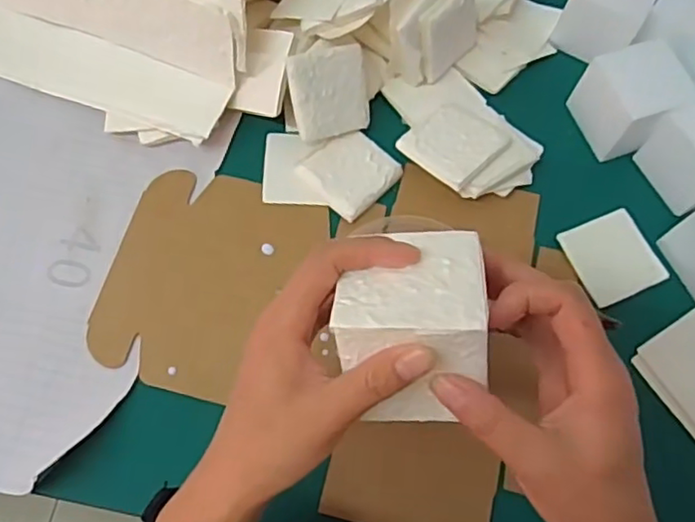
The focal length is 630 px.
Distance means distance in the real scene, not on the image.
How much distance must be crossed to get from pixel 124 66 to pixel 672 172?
0.469 meters

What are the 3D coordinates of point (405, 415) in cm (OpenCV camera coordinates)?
(2.8, 7.6, 30.8)

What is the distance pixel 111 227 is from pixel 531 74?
0.392m

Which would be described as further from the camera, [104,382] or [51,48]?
[51,48]

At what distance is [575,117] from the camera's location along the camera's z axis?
55.4 centimetres

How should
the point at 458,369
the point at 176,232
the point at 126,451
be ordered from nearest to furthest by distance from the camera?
the point at 458,369 < the point at 126,451 < the point at 176,232

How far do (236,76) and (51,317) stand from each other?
0.784 ft

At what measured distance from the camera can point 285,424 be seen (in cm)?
28.2

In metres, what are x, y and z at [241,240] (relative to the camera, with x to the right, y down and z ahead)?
(-0.084, -0.017, 0.501)

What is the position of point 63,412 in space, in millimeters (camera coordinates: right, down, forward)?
(-201, 107, 444)

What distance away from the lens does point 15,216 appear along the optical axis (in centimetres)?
50.4

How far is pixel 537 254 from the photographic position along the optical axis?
51.2cm

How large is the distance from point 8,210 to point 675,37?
569 mm

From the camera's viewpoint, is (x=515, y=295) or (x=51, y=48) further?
(x=51, y=48)

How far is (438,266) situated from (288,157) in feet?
0.851

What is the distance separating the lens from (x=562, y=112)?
56.2 cm

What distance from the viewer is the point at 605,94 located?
1.670ft

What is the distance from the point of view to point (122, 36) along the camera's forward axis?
541mm

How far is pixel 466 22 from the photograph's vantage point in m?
0.542

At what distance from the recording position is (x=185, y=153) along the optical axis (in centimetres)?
52.8

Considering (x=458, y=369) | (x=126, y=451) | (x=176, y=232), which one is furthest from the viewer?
(x=176, y=232)

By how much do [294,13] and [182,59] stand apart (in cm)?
10.2

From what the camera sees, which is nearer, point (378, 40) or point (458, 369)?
point (458, 369)
